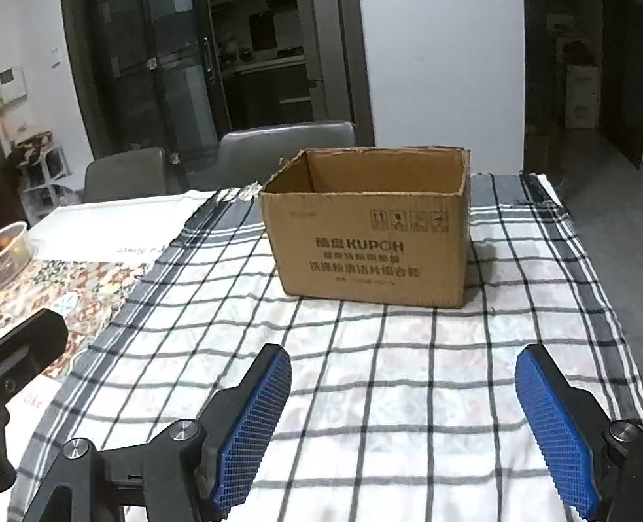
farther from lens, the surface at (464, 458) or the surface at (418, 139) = surface at (418, 139)
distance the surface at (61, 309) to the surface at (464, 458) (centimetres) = 69.3
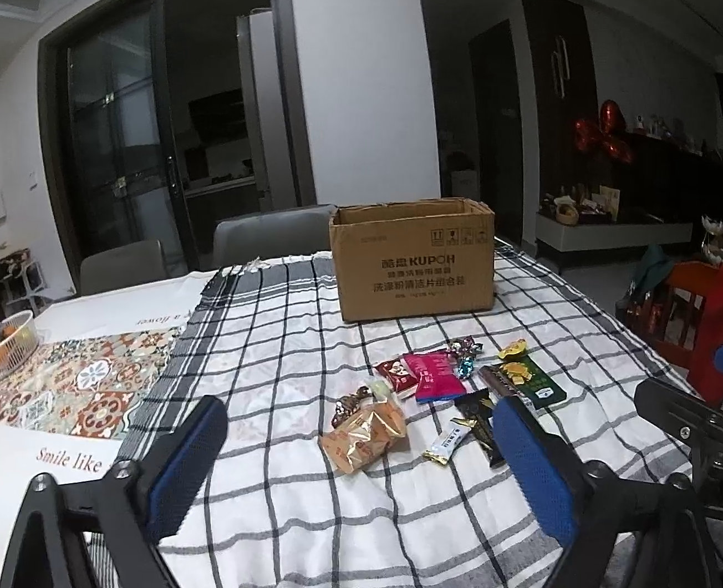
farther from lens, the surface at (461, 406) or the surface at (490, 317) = surface at (490, 317)
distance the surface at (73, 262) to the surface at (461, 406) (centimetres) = 219.9
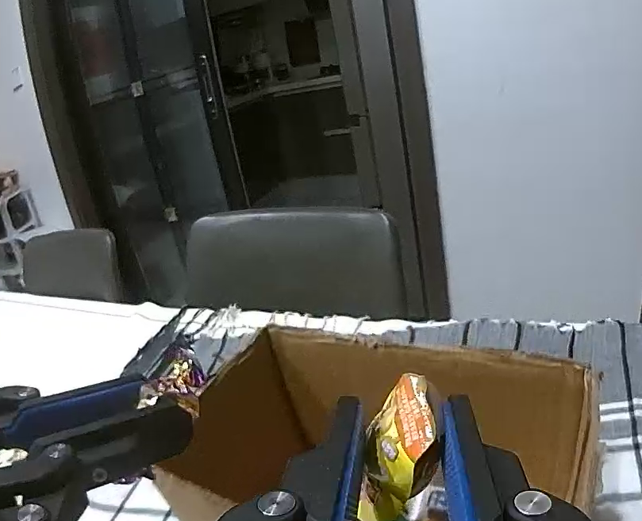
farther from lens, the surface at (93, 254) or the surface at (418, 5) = surface at (418, 5)
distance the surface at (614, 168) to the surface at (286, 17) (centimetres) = 313.5
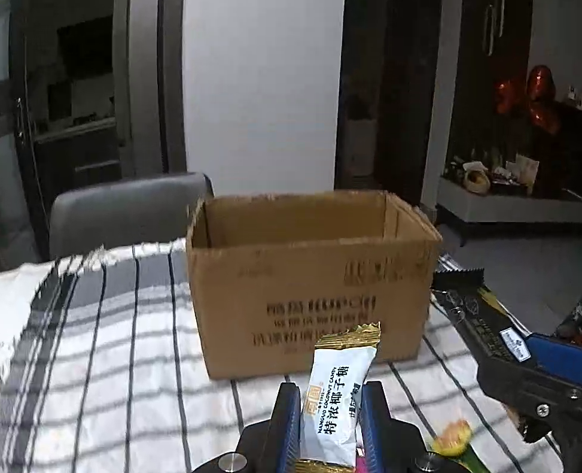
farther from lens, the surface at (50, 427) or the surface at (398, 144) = surface at (398, 144)
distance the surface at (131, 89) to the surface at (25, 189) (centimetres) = 62.6
